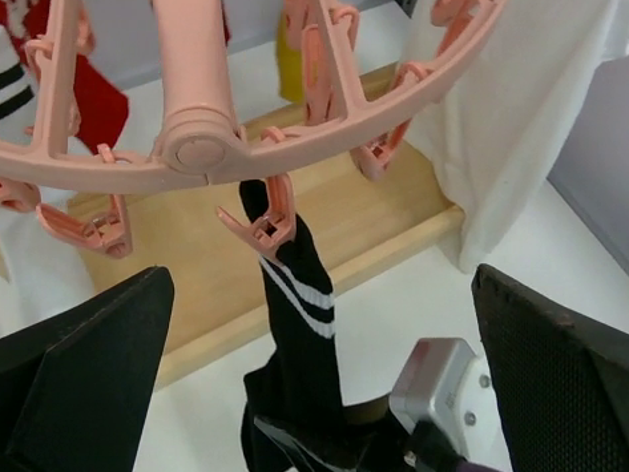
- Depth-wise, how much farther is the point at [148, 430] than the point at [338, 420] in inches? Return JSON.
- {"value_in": 8.6}
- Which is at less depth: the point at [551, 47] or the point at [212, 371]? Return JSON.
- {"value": "point at [551, 47]"}
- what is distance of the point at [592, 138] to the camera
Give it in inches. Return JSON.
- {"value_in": 25.6}
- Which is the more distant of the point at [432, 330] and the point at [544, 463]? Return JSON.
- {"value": "point at [432, 330]"}
